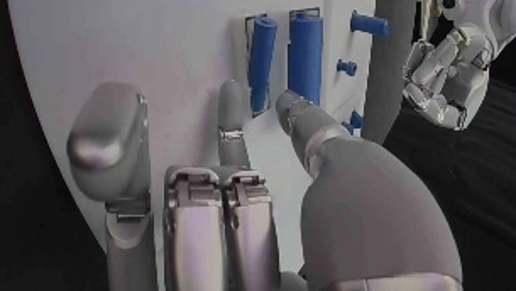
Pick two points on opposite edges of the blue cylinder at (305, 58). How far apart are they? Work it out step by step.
Real size ≈ 2.4 cm
Edges: (288, 58), (320, 59)
Apparent size = √((320 - 288)² + (59 - 58)²) = 32 px
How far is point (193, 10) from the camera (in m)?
0.11
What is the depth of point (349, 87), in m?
0.29
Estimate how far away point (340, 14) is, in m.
0.22
